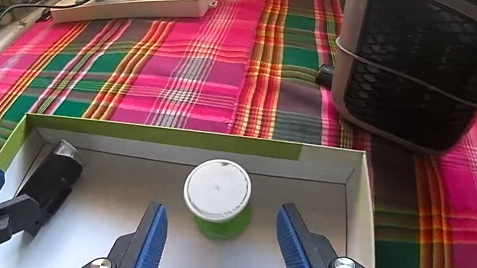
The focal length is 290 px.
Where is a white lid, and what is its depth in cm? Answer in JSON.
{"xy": [217, 188], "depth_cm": 14.2}
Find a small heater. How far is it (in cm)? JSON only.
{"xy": [423, 41], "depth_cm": 12.8}
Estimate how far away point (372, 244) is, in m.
0.113
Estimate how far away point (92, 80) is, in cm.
26.1
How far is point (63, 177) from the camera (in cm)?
16.6
